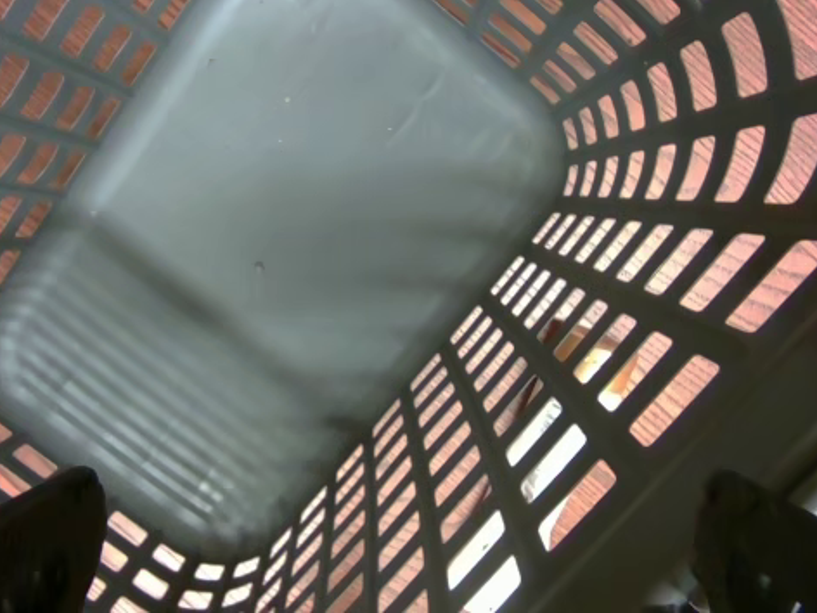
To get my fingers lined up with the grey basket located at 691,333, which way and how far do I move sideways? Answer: right: 8.2 cm
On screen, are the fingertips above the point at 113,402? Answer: no
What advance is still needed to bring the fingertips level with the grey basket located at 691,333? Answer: approx. 6.2 cm
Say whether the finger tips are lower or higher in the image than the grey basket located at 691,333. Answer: lower
